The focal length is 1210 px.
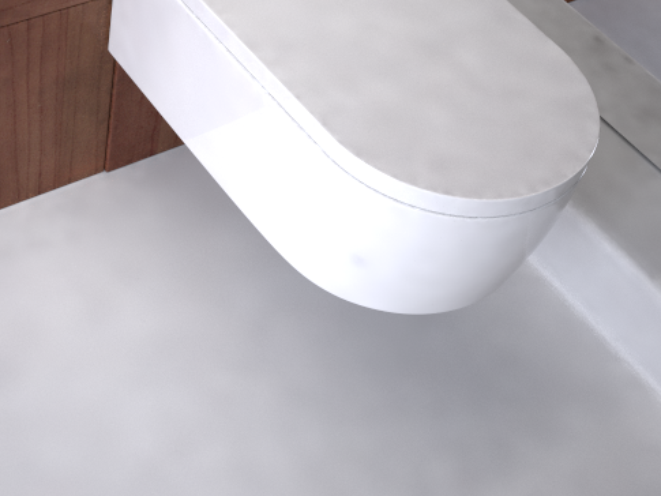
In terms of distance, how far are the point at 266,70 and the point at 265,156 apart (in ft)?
0.32

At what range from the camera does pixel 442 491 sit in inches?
57.1

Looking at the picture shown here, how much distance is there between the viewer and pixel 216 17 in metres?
1.25

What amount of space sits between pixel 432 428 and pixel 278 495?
0.22 m

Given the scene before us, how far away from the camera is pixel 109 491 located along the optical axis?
136 cm

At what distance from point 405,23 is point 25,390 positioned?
61 centimetres

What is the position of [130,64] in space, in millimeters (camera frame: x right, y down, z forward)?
(-242, -222, 1440)

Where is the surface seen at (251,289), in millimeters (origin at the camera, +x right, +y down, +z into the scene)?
(-104, 54, 1584)

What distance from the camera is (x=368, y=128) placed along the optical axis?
1181mm

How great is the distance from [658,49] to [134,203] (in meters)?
0.72

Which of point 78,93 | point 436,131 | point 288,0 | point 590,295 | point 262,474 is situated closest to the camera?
point 436,131

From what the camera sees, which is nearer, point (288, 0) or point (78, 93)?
point (288, 0)

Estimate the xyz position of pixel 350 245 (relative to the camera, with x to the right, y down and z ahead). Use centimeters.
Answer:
(2, 0, 123)

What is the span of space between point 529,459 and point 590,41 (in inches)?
23.1

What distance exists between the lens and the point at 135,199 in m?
1.64

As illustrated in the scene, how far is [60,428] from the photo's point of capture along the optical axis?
54.8 inches

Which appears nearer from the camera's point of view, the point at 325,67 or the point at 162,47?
the point at 325,67

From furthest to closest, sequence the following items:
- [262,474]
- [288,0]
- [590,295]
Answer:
[590,295]
[262,474]
[288,0]

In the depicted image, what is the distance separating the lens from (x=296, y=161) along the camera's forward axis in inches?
48.0

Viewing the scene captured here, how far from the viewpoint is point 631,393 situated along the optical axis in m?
1.61

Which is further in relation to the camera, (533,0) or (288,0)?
(533,0)

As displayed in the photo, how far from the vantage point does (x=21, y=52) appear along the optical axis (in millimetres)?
1391

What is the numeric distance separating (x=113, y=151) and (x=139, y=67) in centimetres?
24
